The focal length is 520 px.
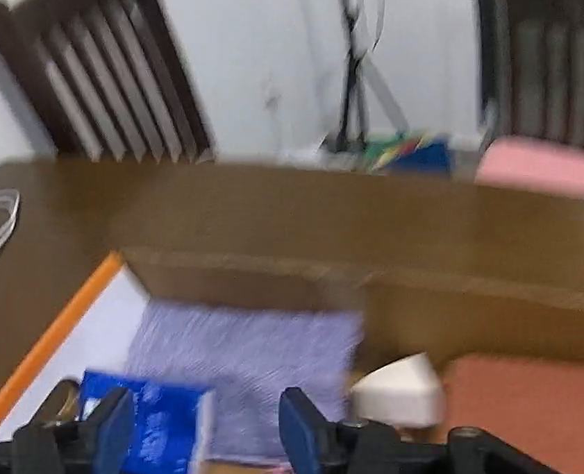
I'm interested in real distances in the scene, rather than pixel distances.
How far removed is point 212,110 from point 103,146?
49.1 centimetres

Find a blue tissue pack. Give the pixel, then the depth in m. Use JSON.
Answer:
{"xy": [169, 429], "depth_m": 0.237}

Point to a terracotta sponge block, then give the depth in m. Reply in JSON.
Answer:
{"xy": [540, 416], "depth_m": 0.216}

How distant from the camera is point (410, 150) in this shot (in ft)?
4.649

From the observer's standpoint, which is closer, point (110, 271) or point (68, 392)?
point (68, 392)

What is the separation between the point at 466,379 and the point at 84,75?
0.733 meters

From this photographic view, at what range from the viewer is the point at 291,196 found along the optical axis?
45.3 cm

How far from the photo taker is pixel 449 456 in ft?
0.283

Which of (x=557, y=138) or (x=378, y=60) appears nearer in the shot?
(x=557, y=138)

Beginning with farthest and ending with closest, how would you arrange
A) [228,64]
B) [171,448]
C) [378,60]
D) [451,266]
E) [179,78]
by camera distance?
[378,60]
[228,64]
[179,78]
[451,266]
[171,448]

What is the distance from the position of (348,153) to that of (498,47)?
26.23 inches

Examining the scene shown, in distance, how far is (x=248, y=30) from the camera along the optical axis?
4.505ft

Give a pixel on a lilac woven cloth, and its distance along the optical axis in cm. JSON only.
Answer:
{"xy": [248, 353], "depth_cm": 27.2}

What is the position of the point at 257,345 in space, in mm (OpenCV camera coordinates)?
(-18, 59, 276)

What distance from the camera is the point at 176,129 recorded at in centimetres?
100.1

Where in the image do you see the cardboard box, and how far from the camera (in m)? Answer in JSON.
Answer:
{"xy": [519, 325], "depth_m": 0.241}

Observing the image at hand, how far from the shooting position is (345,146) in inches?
70.13

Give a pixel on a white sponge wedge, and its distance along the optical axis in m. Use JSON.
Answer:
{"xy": [401, 388], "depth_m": 0.243}

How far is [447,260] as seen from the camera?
1.175ft

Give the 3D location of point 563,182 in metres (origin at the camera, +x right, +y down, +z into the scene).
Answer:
(0.508, -0.107, 0.862)

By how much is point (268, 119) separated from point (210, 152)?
0.496 m

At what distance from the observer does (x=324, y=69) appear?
1.809 m
